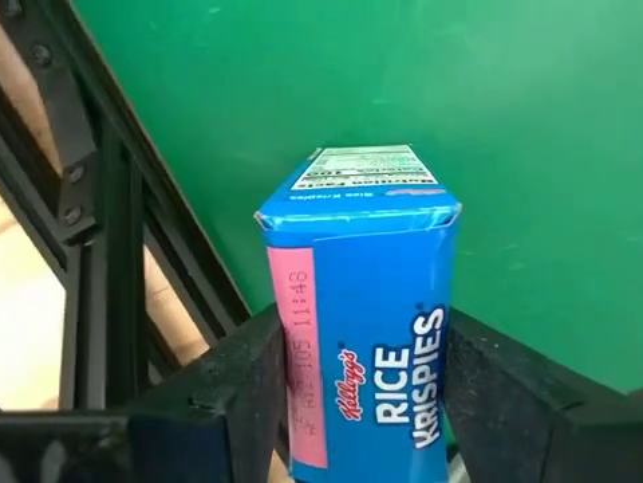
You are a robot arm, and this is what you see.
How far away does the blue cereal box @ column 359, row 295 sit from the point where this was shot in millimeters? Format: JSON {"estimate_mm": 94}
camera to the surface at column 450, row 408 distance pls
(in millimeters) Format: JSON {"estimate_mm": 93}
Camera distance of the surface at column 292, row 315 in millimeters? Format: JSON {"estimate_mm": 98}
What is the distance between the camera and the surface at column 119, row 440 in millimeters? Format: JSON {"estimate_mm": 35}
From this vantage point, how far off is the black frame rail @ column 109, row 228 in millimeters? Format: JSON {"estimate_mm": 172}
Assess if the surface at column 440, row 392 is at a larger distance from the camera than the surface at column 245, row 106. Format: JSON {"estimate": false}
